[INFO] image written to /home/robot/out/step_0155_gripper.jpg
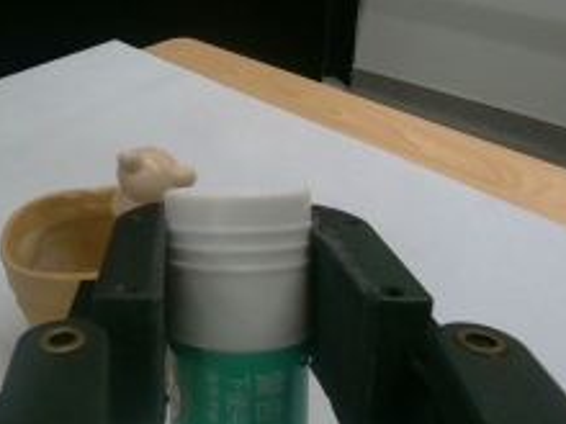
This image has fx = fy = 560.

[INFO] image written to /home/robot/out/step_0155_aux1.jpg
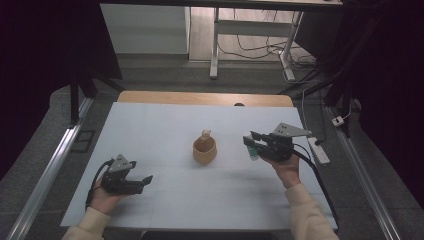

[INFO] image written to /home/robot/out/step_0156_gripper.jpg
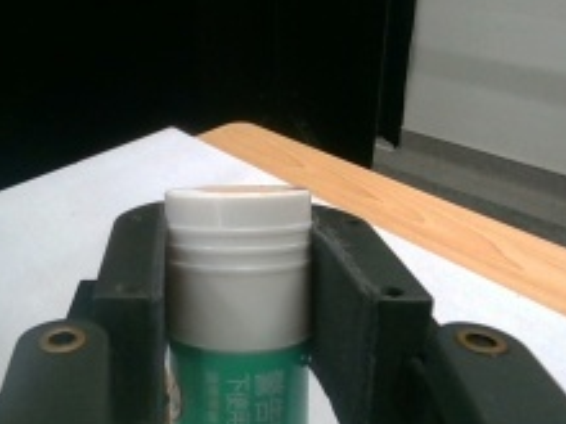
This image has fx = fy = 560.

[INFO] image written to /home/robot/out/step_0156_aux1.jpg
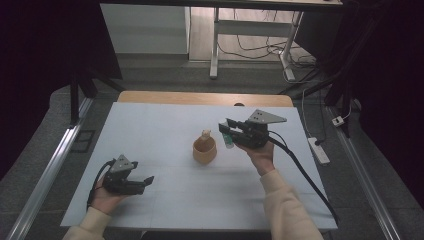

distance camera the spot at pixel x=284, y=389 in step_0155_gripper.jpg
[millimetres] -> I'd say 93 mm.
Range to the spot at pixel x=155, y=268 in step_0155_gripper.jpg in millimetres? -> About 79 mm from the camera.
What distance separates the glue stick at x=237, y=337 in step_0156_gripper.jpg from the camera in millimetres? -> 90 mm or so.
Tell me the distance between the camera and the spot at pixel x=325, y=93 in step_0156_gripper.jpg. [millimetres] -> It's roughly 1403 mm from the lens.
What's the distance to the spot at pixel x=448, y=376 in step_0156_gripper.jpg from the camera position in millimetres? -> Depth: 69 mm.
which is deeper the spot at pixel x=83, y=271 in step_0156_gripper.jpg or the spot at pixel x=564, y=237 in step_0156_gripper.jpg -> The spot at pixel x=564, y=237 in step_0156_gripper.jpg sits farther back.
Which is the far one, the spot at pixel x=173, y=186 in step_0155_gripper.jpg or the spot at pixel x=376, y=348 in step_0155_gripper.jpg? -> Looks like the spot at pixel x=173, y=186 in step_0155_gripper.jpg.
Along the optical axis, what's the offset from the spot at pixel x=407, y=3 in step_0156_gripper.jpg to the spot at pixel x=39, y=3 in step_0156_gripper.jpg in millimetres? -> Estimated -842 mm.
